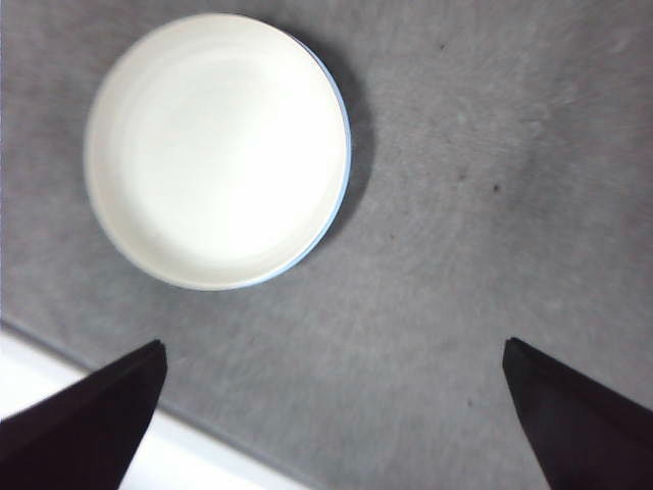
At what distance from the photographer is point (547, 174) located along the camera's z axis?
30.6cm

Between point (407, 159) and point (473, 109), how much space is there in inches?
2.18

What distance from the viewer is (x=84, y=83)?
408 millimetres

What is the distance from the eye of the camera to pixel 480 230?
0.317m

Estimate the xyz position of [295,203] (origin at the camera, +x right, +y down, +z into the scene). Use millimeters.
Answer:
(-29, -30, 344)

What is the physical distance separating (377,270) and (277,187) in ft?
0.321

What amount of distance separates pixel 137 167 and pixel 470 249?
0.273 m

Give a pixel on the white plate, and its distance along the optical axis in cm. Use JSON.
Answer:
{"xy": [216, 148], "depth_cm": 36.3}

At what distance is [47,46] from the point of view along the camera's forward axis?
0.418 metres

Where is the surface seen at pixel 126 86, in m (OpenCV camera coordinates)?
(-0.168, -0.127, 0.374)

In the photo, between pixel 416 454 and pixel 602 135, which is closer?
pixel 602 135

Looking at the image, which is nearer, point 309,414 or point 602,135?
point 602,135

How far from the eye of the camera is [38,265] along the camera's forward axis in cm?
42.2

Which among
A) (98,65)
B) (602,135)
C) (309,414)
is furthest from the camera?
(98,65)

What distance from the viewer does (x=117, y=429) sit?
100 mm

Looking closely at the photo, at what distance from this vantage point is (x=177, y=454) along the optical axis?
38.0 centimetres

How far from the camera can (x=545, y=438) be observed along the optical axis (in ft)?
0.338

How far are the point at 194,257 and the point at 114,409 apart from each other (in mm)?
272
